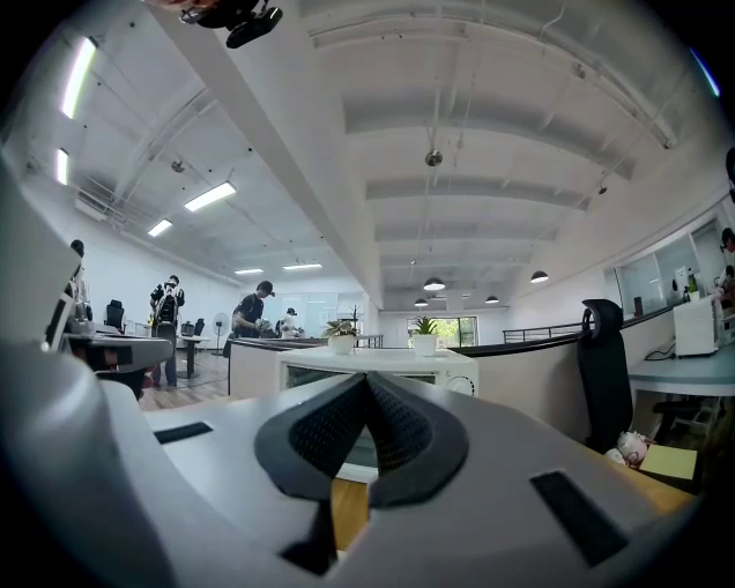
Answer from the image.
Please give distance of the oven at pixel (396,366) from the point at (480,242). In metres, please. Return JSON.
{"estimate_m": 5.19}

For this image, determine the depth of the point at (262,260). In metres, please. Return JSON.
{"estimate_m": 5.48}

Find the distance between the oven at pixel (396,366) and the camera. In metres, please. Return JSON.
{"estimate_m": 0.29}

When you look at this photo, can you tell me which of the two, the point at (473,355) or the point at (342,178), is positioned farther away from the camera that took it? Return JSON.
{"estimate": "point at (342,178)"}

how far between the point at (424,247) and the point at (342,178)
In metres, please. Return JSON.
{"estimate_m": 3.32}

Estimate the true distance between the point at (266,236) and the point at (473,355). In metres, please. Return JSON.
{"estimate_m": 5.27}

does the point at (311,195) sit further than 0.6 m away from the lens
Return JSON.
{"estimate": true}

